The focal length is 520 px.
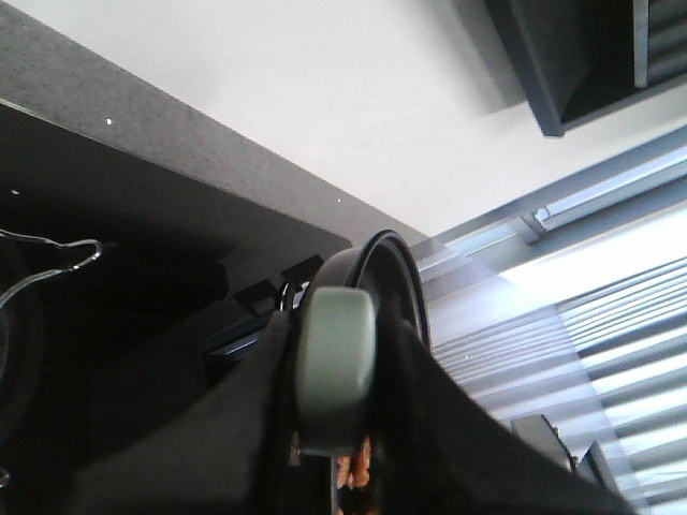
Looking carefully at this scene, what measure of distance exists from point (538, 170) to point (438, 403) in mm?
1010

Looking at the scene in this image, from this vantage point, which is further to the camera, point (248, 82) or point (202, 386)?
point (248, 82)

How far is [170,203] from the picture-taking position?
472 mm

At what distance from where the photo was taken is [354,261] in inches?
7.48

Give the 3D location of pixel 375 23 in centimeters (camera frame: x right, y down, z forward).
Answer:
(3.1, -21.0, 52.7)

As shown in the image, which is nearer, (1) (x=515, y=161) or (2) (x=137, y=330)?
(2) (x=137, y=330)

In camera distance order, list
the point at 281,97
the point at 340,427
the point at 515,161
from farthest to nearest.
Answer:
the point at 515,161
the point at 281,97
the point at 340,427

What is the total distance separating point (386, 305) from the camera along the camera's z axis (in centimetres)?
25.6

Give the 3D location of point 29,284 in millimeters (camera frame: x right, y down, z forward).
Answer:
(-175, 28, 294)

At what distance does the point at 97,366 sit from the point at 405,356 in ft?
0.969

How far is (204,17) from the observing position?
465 mm

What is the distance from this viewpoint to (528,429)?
0.383 metres

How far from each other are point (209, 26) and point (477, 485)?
487 millimetres

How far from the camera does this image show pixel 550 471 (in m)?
0.066

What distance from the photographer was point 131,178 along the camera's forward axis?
44.4cm

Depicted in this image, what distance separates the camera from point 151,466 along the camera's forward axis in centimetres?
6.1

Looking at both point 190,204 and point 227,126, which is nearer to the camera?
point 190,204

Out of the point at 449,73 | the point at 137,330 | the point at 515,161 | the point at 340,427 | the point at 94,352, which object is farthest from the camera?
the point at 515,161

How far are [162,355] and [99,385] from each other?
55 mm

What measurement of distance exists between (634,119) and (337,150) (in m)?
0.554

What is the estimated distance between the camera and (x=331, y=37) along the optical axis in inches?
20.85

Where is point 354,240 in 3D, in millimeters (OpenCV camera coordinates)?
(16, 11, 821)

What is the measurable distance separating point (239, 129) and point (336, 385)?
577 millimetres
